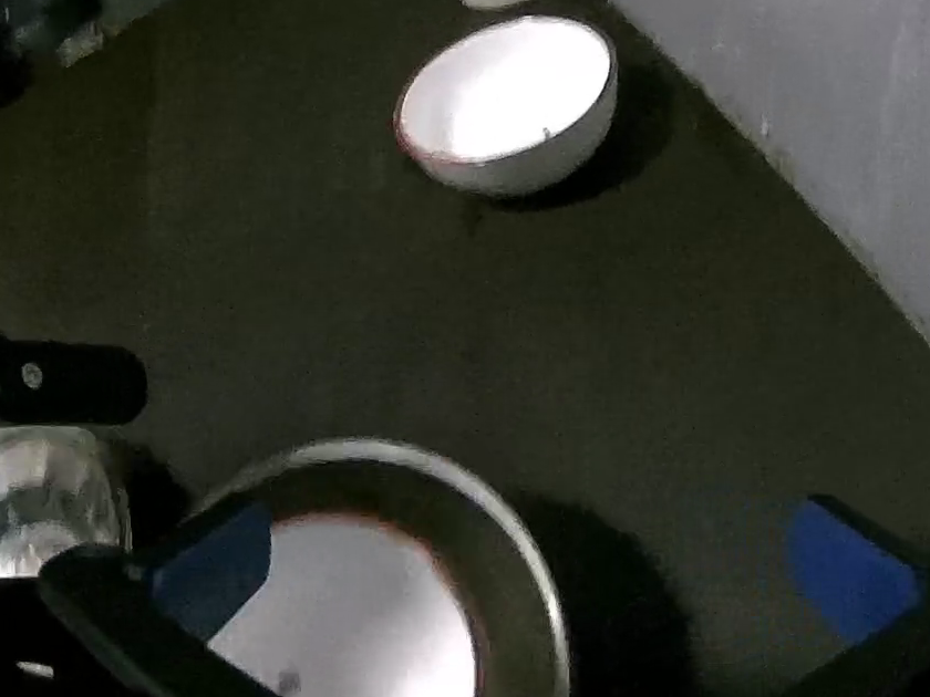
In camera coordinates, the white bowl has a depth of 33.0 cm.
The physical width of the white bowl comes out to 8.5 cm.
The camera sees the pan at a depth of 17.7 cm.
